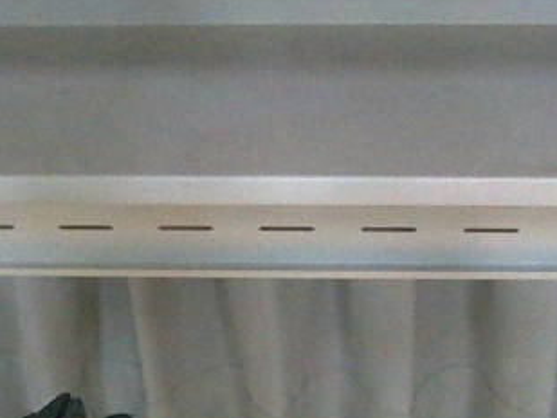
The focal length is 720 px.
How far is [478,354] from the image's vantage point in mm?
755

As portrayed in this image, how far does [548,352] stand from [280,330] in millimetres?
280

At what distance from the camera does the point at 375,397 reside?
0.789 m

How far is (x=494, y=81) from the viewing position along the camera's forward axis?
54.2cm

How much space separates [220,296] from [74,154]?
353mm

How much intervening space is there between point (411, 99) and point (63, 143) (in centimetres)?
25.0

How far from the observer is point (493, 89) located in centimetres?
53.5

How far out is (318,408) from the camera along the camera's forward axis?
0.833 m

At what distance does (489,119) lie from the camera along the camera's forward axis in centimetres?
50.4

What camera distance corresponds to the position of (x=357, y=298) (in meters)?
0.777

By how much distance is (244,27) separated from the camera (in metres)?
0.630

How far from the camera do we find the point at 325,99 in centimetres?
52.9

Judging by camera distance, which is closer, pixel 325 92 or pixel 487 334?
pixel 325 92

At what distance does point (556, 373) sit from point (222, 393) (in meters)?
0.380

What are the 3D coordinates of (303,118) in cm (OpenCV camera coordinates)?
(1.8, -6.4, 51.3)

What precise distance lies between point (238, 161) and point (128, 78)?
0.474ft

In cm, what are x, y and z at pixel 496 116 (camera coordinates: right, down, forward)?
(15.4, -6.5, 50.7)

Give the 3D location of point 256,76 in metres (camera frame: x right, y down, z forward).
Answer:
(-0.017, -0.102, 0.560)

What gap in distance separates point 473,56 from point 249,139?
20.9 cm
